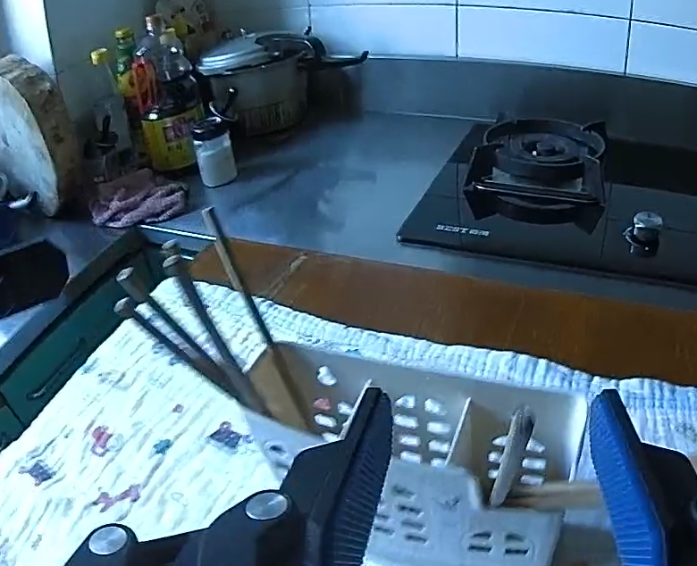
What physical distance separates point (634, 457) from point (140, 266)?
902mm

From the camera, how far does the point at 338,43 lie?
3.639 ft

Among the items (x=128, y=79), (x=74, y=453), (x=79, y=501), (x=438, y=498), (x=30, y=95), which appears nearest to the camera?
(x=438, y=498)

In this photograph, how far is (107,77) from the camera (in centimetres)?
97.6

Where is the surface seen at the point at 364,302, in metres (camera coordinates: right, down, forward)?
(0.017, 0.021, 0.608)

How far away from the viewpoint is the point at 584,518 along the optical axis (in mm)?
352

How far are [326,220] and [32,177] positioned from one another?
56.0 cm

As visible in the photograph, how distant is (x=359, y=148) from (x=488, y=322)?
1.738ft

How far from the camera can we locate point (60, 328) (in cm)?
75.6

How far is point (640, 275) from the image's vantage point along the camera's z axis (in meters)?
0.595

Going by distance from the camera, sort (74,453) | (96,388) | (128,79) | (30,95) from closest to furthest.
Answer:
(74,453) → (96,388) → (30,95) → (128,79)

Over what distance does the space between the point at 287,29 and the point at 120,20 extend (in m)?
0.382

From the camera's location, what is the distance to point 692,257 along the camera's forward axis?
1.989 feet

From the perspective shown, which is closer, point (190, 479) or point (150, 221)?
point (190, 479)

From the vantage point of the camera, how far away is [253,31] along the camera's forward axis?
1.180 meters

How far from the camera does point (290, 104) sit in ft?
3.478

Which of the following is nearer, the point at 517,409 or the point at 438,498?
the point at 438,498

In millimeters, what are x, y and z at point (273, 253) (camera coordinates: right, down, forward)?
(-98, -37, 713)

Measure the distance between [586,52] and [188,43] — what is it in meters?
0.855

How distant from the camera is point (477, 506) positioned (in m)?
0.268

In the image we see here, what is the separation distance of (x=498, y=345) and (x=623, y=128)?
2.088 feet

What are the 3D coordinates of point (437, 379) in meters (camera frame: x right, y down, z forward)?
(0.050, 0.056, 0.312)

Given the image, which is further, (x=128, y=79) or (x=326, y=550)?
(x=128, y=79)
